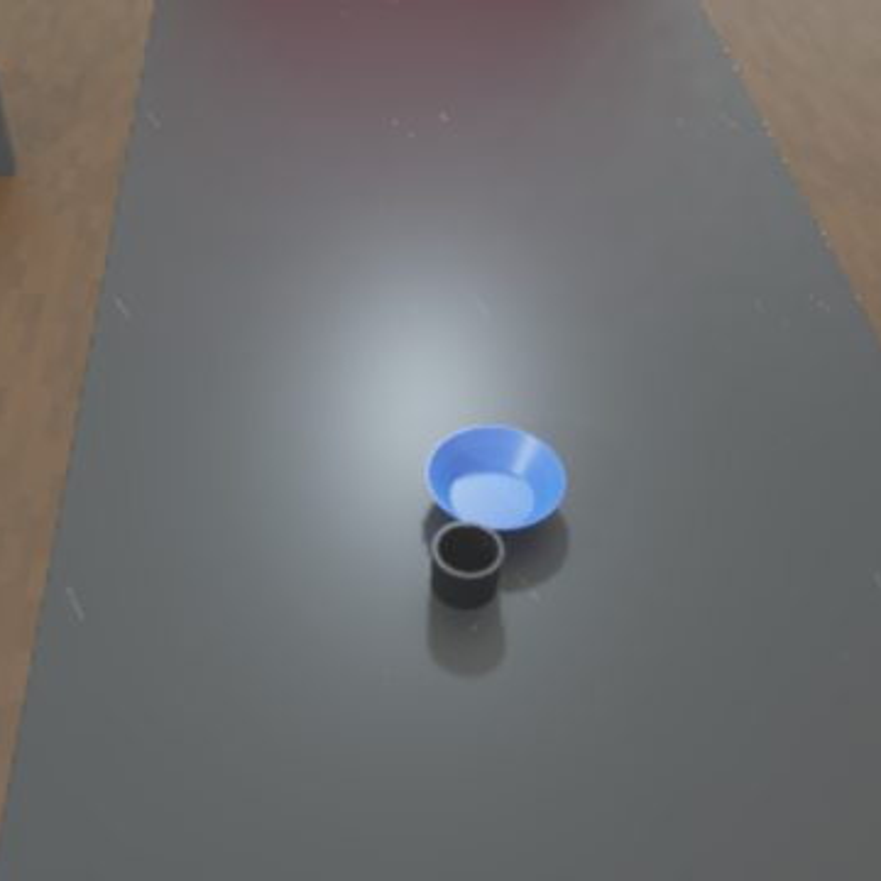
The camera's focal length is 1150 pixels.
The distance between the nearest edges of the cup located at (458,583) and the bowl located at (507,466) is 0.2 inches.
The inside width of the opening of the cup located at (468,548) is 1.7 inches.
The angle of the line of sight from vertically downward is 44°.
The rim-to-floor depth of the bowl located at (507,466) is 1.0 inches.
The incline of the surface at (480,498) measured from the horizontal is 0°.
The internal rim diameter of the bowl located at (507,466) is 3.9 inches.
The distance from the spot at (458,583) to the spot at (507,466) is 5.5 inches.
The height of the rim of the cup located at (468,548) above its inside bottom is 1.3 inches.
